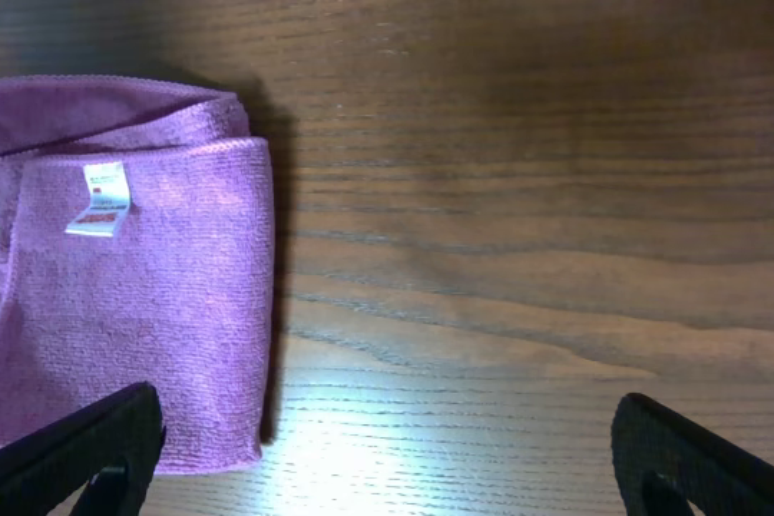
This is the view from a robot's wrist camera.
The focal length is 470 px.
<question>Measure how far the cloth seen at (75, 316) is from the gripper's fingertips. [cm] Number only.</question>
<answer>18.4</answer>
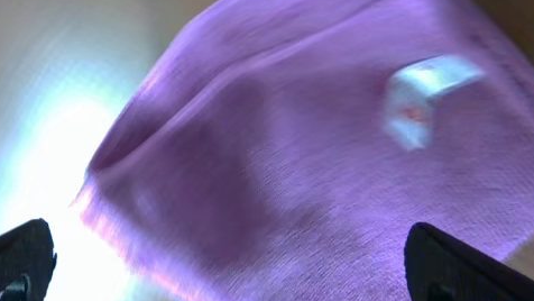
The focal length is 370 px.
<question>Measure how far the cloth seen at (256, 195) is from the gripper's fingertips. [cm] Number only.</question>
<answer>6.3</answer>
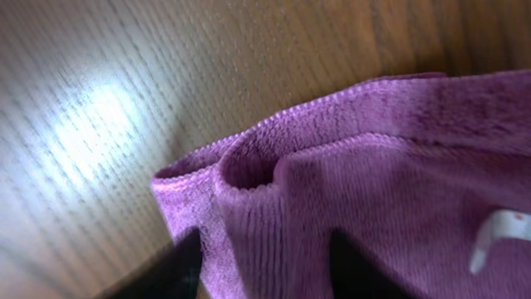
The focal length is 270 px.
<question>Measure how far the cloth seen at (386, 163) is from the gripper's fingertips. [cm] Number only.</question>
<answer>7.5</answer>
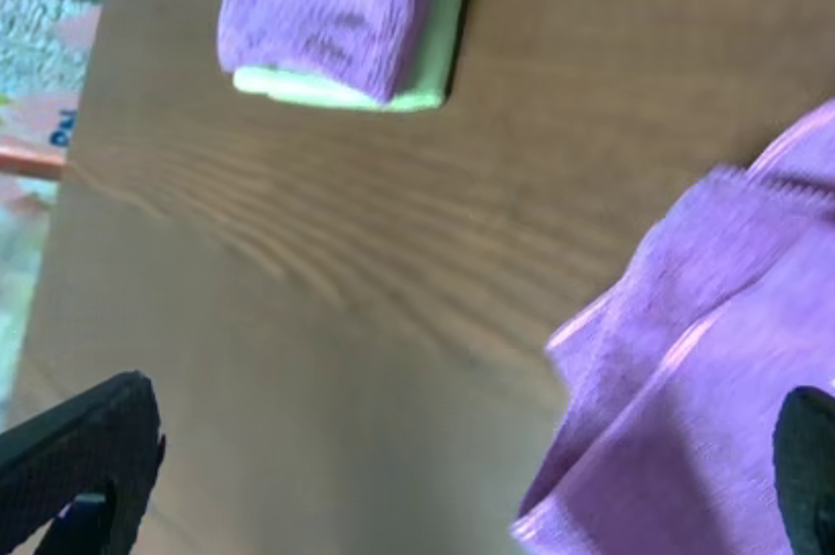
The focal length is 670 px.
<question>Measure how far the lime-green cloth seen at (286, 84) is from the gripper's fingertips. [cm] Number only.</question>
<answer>29.7</answer>
